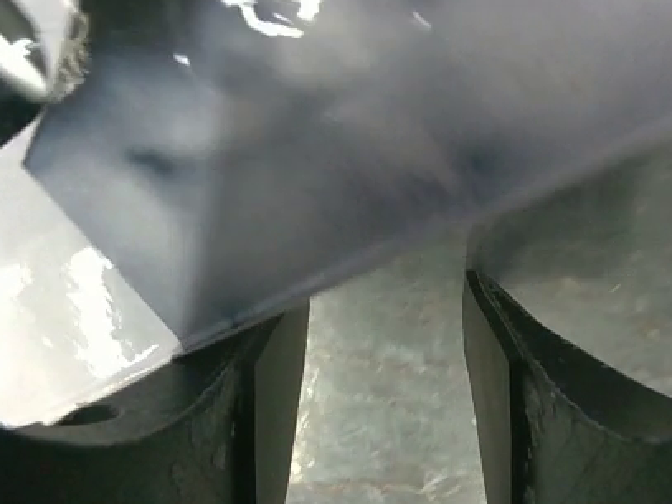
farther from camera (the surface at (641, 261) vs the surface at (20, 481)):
The surface at (641, 261).
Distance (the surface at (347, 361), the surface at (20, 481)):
13.3 centimetres.
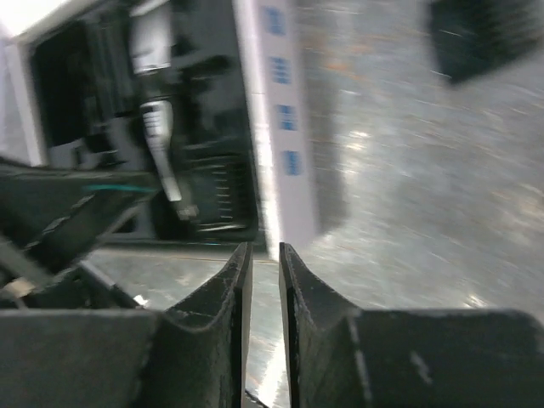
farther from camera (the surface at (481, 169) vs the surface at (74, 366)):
The surface at (481, 169).
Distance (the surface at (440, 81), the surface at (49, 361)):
21.8 centimetres.
